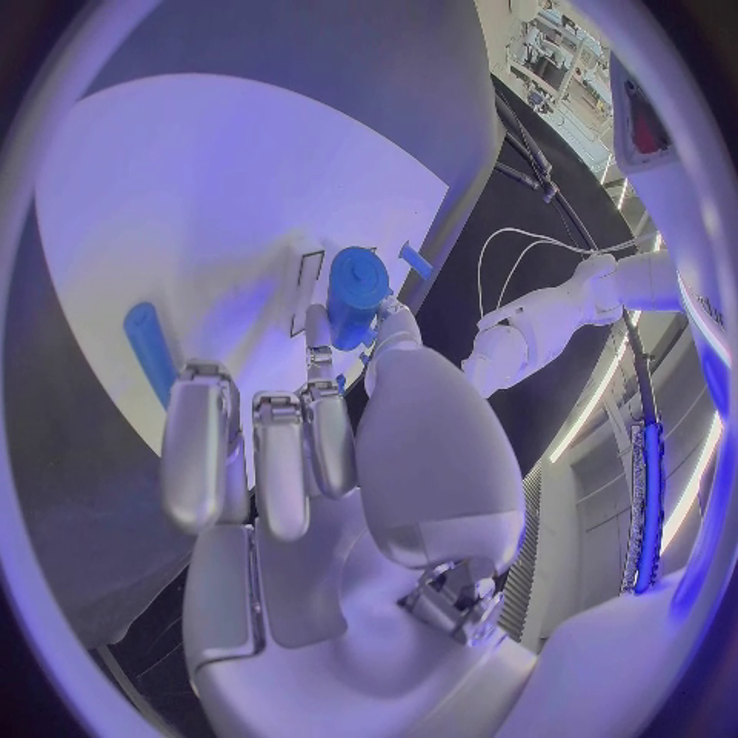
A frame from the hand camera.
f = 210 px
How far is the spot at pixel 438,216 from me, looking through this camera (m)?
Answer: 0.303 m.
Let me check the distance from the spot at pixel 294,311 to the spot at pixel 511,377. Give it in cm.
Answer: 33.6 cm.
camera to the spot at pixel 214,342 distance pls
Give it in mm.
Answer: 100 mm.
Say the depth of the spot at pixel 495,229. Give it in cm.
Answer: 53.1 cm.
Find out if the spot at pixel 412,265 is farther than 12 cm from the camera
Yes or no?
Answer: Yes.
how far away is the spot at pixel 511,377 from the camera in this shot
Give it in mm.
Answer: 292 mm.
